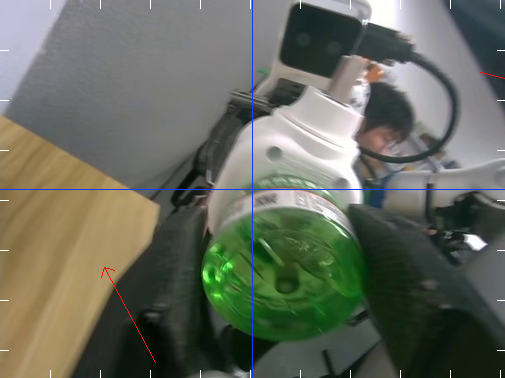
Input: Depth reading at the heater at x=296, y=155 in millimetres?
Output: 100
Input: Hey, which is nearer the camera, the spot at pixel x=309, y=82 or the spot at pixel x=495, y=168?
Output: spot at pixel x=309, y=82
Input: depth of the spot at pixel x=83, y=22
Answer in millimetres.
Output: 562
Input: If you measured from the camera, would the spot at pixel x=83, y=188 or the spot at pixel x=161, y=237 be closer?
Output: spot at pixel x=161, y=237
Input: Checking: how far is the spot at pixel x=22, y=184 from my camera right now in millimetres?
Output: 395
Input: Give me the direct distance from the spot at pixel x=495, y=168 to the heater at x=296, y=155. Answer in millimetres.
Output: 261
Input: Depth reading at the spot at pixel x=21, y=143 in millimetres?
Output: 444
